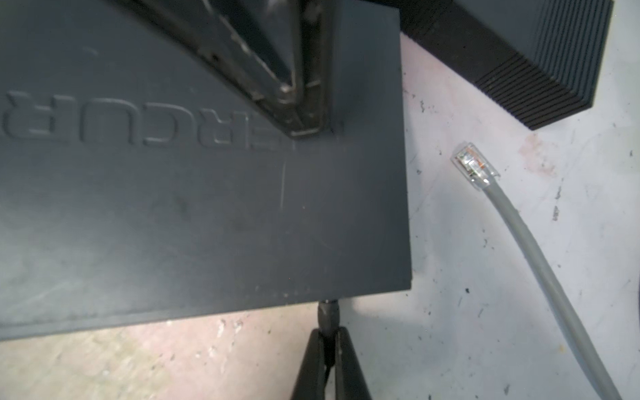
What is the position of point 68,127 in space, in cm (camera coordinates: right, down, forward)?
(-7.8, -2.1, 7.5)

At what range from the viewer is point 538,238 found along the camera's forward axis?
13.5 cm

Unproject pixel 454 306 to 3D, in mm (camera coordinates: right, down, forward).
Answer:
(71, 52, 116)

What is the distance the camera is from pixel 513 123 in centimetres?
13.7

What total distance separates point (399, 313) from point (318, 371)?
0.053 metres

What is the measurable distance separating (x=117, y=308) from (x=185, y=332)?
28 mm

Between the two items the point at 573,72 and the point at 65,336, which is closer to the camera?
the point at 65,336

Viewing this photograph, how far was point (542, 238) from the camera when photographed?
136 millimetres

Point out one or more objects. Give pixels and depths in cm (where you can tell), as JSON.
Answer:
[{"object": "desk", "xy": [489, 313], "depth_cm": 12.1}, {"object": "black plug", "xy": [328, 311], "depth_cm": 8.8}, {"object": "grey ethernet cable", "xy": [523, 249]}, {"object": "switch", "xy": [172, 207], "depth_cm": 7.7}]

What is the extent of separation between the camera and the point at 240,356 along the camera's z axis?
9.1cm

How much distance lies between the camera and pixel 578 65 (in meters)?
0.114

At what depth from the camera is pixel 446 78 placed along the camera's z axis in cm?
12.8

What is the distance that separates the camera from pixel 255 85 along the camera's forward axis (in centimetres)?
5.7

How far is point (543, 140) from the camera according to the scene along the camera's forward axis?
0.467ft

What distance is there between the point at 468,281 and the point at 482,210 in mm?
38

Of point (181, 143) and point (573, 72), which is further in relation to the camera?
point (573, 72)

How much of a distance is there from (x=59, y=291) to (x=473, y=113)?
0.618 ft
